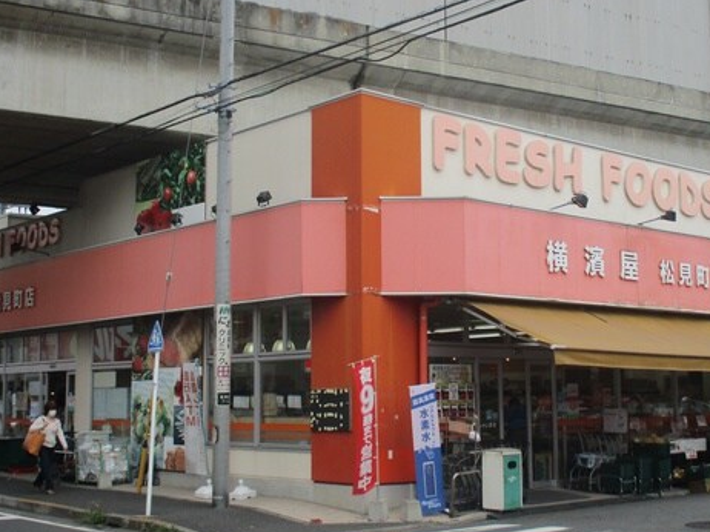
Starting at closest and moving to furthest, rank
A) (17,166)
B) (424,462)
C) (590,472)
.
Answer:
(424,462), (590,472), (17,166)

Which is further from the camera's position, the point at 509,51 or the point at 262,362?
the point at 509,51

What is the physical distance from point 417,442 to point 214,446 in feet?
11.0

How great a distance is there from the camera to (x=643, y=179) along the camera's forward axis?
2178 cm

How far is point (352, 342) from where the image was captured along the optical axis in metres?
16.7

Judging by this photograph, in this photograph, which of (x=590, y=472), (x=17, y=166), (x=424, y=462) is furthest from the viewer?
(x=17, y=166)

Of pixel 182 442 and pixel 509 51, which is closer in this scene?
pixel 182 442

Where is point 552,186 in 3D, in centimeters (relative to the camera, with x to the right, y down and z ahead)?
(382, -153, 1985)

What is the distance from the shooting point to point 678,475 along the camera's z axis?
65.5ft

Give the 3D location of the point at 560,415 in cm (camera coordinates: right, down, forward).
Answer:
(403, 294, 2025)

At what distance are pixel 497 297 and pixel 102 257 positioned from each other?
9.52m

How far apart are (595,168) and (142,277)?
31.2 feet

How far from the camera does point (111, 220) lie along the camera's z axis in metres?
24.1

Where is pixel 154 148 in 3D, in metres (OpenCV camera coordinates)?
(-4.47, -2.62, 23.14)

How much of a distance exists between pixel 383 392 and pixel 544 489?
480cm

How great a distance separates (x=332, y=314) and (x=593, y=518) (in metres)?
5.22

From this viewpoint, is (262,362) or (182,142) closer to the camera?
(262,362)

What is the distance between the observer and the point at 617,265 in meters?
19.8

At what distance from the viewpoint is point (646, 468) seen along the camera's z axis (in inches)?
746

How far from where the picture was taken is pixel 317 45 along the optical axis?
2285cm

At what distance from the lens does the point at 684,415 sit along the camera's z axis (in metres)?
22.5

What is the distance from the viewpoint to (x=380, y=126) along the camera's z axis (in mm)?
17321

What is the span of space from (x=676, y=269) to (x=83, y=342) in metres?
13.3
